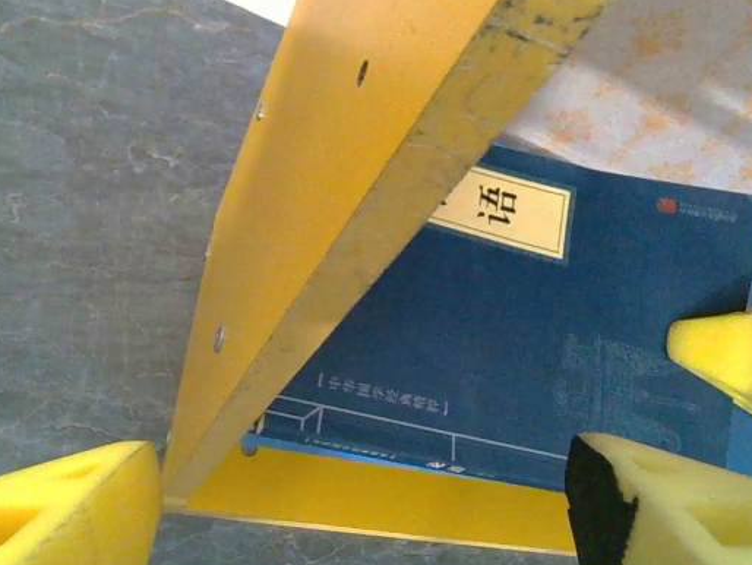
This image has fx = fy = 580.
(1) Along the direction of approach, how far does the yellow label lie ahead of the tips (centimeters)?
Solution: 15.1
(2) What's the lateral misalignment of the yellow label relative to the jaws (centimeters)? Count right as positive.
Solution: +6.3
(3) What's the lateral misalignment of the navy book relative to the jaws (centimeters)? Positive means right.
Solution: +5.3
(4) By how much should the gripper move forward to bring its tips level with the navy book (centimeters)?
Solution: 11.4
